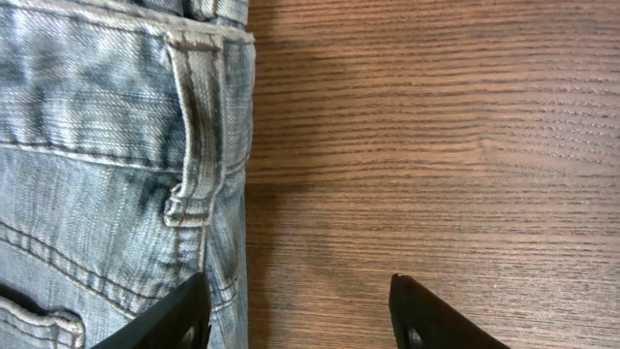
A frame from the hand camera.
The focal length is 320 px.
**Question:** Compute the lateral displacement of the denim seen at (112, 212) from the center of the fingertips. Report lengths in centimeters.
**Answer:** Left by 8 cm

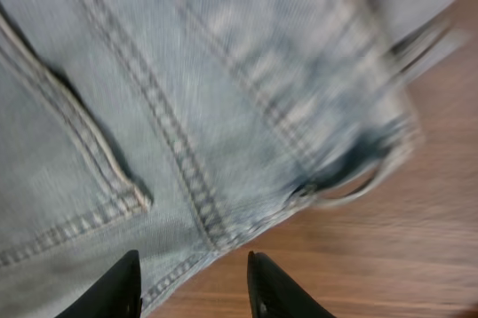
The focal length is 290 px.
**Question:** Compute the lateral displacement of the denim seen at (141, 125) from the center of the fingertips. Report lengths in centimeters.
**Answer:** Left by 3 cm

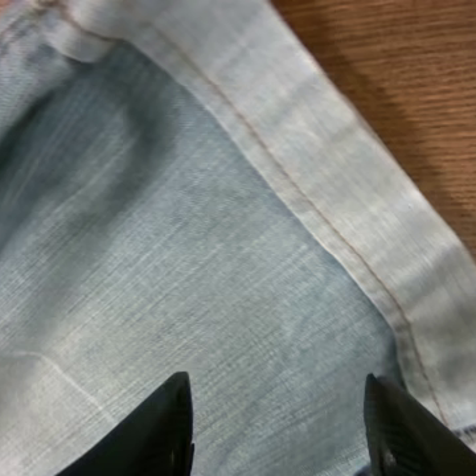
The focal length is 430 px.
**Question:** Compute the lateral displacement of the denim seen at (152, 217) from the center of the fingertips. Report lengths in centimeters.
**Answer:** Left by 5 cm

